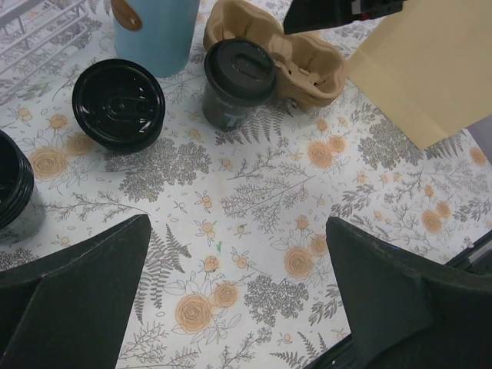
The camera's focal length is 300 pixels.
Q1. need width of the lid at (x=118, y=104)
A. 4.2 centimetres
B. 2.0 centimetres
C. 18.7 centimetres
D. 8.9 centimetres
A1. D. 8.9 centimetres

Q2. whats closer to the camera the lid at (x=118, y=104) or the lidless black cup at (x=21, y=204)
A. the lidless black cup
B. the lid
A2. A. the lidless black cup

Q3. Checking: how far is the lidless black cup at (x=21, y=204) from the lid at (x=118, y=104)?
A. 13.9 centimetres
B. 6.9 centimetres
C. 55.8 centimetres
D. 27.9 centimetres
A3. A. 13.9 centimetres

